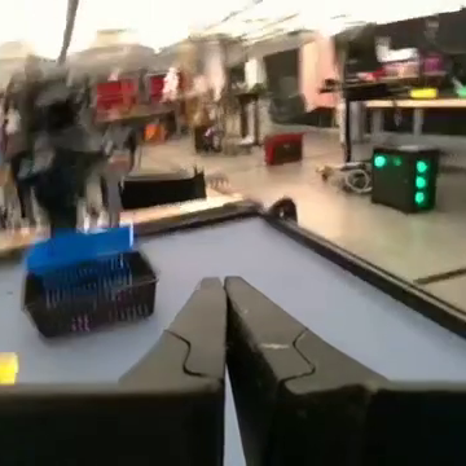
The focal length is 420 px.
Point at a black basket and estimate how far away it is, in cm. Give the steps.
Position in the image: (89, 295)
Endpoints: (26, 310), (156, 280)
Size in the image = √((156 − 26)² + (310 − 280)²) = 133 px
Real size ≈ 14.1 cm
Depth = focal length × real size ÷ size in the image = 420 × 14.1 ÷ 133 = 44.5 cm
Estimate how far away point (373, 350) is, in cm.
38.8
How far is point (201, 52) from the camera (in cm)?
481.0
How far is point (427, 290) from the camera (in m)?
0.45
